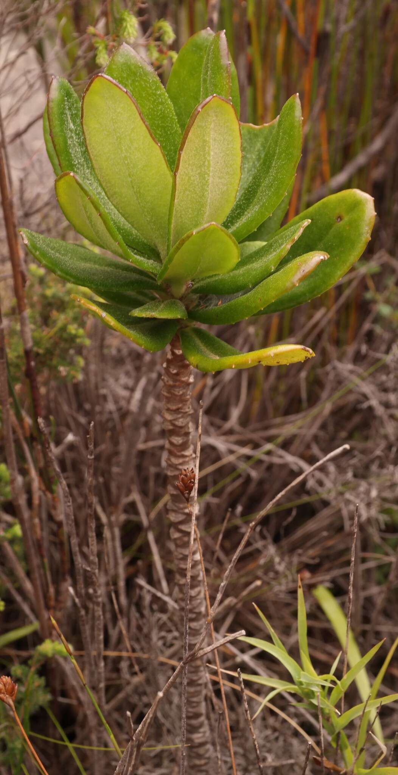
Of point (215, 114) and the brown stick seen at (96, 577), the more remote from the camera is the brown stick seen at (96, 577).
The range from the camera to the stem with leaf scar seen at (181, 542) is 0.388m.
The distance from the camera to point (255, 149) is 0.387m.
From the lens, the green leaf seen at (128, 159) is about 0.338m away.
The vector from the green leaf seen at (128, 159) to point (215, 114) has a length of 0.042m.
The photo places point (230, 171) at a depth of 0.331m.
